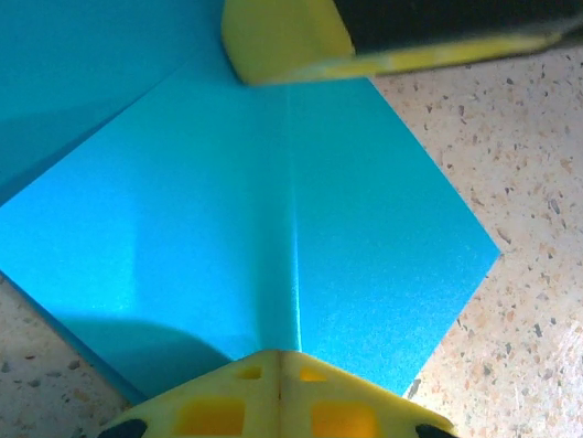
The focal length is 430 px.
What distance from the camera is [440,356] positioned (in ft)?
0.38

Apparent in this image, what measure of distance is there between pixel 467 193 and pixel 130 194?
0.10m

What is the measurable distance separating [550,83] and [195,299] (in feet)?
0.47

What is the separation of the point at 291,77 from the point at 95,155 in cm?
4.3

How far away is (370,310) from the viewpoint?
0.354ft

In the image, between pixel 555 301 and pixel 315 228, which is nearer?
pixel 315 228

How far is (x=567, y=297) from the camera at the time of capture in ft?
0.46

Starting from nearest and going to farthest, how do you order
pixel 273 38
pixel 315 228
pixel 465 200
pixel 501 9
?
pixel 501 9, pixel 273 38, pixel 315 228, pixel 465 200

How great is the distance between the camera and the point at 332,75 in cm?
8.7

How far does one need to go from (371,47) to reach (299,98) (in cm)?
3.9

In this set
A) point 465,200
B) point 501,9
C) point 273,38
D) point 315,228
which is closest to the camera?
point 501,9

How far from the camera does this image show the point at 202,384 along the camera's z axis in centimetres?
7.5

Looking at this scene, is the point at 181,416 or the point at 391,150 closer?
the point at 181,416

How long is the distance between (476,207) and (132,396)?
0.10 metres

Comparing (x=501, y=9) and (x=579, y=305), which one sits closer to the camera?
(x=501, y=9)

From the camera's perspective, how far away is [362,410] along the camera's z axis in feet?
0.23

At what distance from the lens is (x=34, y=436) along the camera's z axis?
76mm

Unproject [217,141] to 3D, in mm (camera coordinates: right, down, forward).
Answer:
(-17, -17, 96)

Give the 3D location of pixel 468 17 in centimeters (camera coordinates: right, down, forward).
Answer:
(2.6, -3.0, 6.4)

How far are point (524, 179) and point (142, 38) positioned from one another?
120 millimetres

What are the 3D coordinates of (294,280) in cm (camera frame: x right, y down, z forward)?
(0.1, 1.4, 10.0)

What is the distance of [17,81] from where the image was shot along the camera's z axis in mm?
83

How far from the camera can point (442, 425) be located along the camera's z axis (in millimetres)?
65
